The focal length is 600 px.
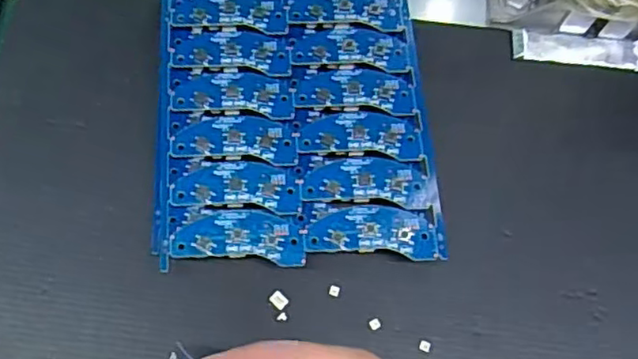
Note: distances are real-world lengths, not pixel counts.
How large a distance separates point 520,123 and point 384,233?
109 mm

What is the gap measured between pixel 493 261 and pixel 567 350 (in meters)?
0.054

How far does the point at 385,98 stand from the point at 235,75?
8.2cm

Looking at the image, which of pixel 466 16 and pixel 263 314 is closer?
pixel 263 314

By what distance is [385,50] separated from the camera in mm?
339

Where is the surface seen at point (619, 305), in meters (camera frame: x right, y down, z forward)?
(0.150, 0.063, 0.318)

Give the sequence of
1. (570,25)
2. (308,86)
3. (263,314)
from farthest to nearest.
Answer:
(570,25) > (308,86) > (263,314)

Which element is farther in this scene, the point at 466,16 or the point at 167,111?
the point at 466,16

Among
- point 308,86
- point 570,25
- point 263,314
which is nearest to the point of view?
point 263,314

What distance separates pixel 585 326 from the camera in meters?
0.313

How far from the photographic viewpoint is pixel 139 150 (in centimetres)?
32.0

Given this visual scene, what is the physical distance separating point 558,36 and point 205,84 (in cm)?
20.9

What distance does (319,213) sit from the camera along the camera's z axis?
305 millimetres

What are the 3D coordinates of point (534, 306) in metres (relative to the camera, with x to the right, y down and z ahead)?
(0.107, 0.063, 0.313)

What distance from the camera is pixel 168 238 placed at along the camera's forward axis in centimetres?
28.9

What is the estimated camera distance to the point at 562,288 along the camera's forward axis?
31.9 cm

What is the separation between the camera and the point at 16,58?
1.082ft

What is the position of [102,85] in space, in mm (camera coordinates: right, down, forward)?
(-122, -53, 330)

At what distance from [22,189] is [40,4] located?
118 millimetres

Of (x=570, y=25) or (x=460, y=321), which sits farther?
(x=570, y=25)

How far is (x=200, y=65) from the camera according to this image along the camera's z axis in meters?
0.325

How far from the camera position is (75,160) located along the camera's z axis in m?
0.310

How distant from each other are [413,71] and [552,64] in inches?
3.44
